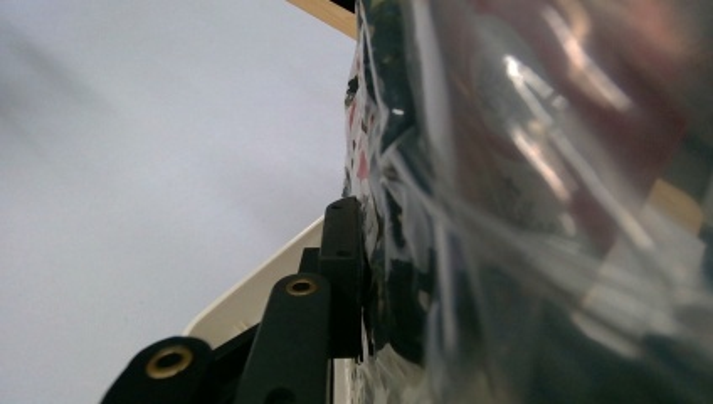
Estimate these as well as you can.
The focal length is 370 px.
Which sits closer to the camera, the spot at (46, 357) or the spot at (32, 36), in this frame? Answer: the spot at (46, 357)
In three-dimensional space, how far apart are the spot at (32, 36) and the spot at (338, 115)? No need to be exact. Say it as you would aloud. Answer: thirty-five centimetres
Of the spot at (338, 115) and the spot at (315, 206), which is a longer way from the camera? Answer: the spot at (338, 115)
